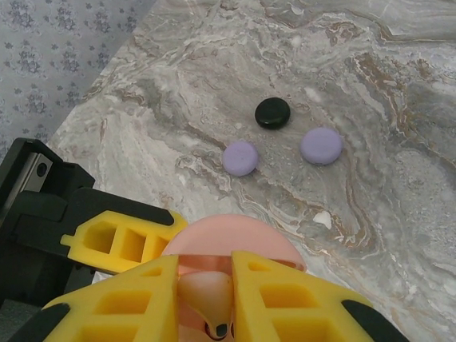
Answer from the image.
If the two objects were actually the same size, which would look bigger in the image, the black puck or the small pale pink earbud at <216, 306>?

The small pale pink earbud

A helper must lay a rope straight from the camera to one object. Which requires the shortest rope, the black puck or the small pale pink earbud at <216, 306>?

The small pale pink earbud

